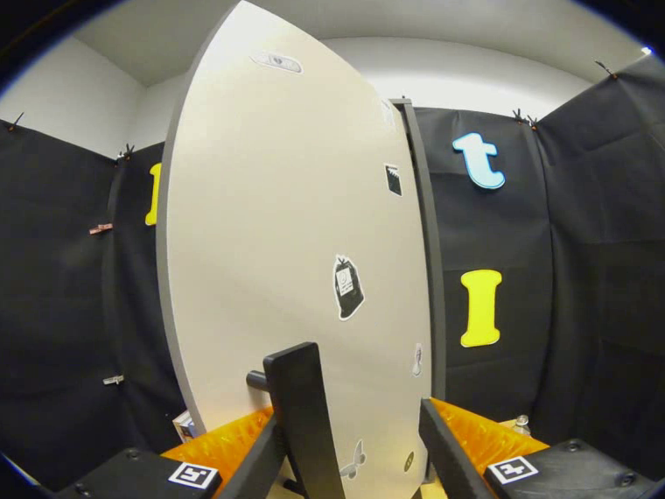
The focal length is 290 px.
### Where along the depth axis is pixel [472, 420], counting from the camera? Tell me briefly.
The camera depth at pixel [472, 420] is 3.8 inches.

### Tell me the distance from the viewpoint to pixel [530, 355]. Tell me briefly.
The camera is separated from pixel [530, 355] by 35.7 inches.

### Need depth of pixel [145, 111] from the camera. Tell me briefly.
The depth of pixel [145, 111] is 43.8 inches.

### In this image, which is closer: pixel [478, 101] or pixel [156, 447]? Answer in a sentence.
For pixel [478, 101] versus pixel [156, 447], closer to the camera is pixel [156, 447].

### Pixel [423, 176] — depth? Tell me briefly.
The camera depth at pixel [423, 176] is 16.4 inches.

